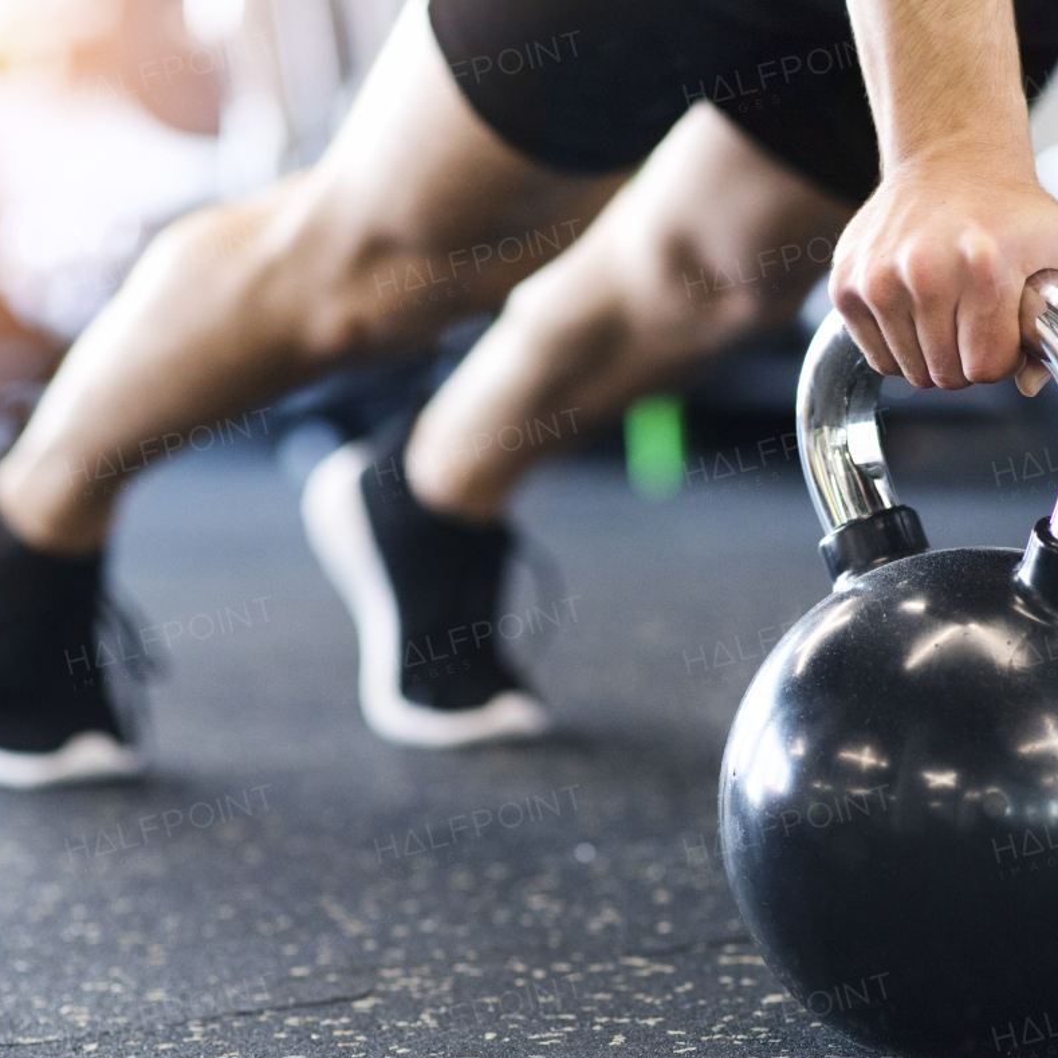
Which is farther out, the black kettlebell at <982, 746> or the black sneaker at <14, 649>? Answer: the black sneaker
